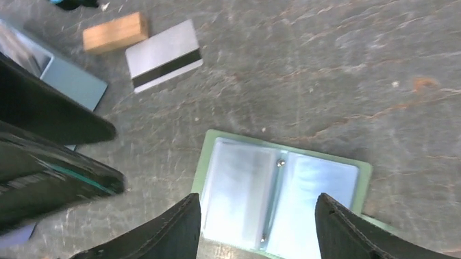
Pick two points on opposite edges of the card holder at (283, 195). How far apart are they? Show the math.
Real size: about 10.2 cm
Edges: (263, 254), (289, 147)
Size in pixels = sqrt((289 - 263)^2 + (254 - 147)^2) = 110 px
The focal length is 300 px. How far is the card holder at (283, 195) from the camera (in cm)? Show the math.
Depth = focal length * real size / size in pixels = 300 * 10.2 / 110 = 27.8 cm
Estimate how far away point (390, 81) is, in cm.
25.7
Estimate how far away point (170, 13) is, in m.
0.319
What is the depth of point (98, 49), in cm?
33.0
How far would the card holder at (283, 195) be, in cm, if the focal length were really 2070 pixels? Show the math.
Depth = focal length * real size / size in pixels = 2070 * 10.2 / 110 = 191.9 cm
